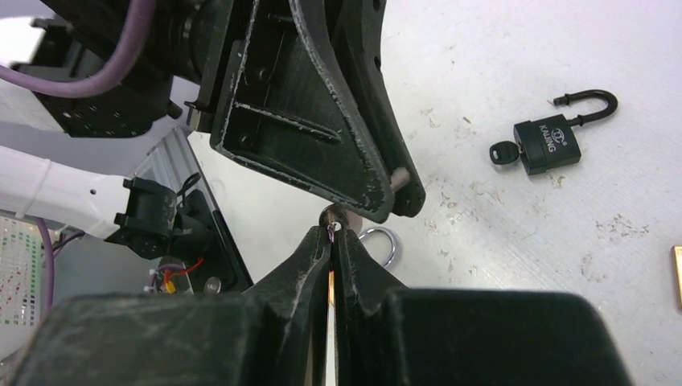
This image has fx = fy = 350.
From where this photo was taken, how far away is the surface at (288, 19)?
14.1 centimeters

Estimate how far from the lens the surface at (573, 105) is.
37.5 centimeters

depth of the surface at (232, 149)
15.2 centimeters

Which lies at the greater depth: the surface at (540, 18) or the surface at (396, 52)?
the surface at (396, 52)

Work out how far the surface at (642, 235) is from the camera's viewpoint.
30.4 centimeters

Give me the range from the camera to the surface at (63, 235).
69.1 centimeters

